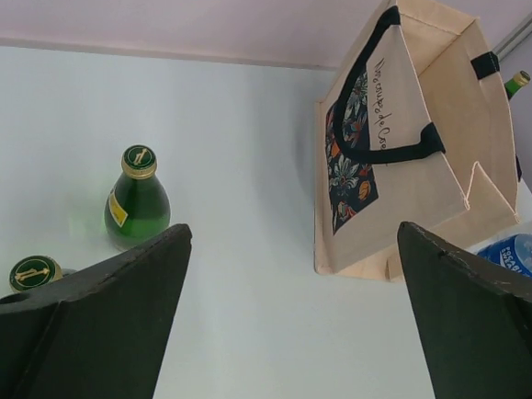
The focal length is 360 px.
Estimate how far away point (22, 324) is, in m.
0.060
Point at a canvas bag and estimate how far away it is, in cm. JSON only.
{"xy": [415, 143], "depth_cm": 36.4}
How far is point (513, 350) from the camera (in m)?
0.070
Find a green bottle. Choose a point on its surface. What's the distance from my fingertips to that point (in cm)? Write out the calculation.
Where the fingertips would meet: at (292, 230), depth: about 14.9 cm
Green bottle: at (138, 203), depth: about 34.0 cm
Ahead = object depth - fingertip depth = 34.0 - 14.9 = 19.1 cm
Right of the fingertips: about -14.9 cm
Down from the fingertips: about -0.2 cm
Total distance = sqrt(ahead^2 + right^2 + down^2) = sqrt(19.1^2 + (-14.9)^2 + (-0.2)^2) = 24.2 cm
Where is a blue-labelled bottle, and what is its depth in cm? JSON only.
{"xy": [527, 254], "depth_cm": 46.1}
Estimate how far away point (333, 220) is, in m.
0.537
